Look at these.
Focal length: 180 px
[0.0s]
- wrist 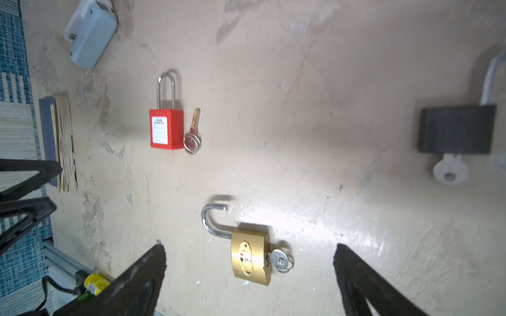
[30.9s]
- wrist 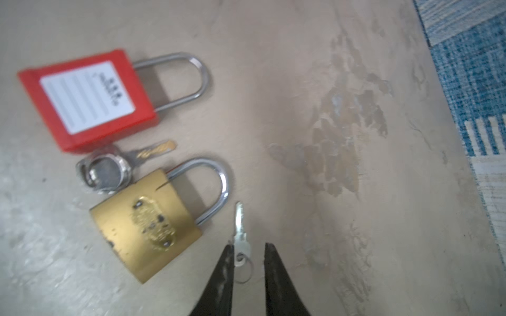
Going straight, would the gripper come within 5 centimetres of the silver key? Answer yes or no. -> yes
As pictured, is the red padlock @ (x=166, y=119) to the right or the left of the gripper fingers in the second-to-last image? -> left
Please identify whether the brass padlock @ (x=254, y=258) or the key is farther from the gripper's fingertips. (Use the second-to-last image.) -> key
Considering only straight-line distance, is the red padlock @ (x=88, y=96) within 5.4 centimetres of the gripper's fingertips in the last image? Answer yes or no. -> no
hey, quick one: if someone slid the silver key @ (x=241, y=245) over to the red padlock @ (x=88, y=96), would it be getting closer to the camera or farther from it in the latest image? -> closer
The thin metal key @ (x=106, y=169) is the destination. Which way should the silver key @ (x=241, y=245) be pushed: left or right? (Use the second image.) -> left
